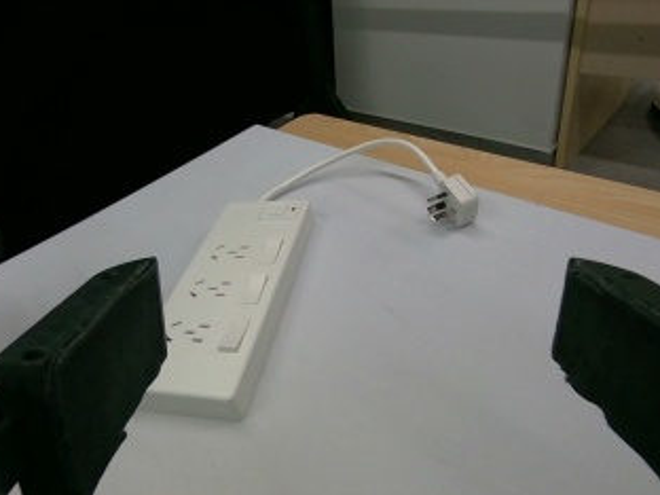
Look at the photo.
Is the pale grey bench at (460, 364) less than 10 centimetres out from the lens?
nope
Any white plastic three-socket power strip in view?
yep
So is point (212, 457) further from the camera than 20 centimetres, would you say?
yep
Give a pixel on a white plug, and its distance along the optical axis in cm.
(451, 202), 39 centimetres
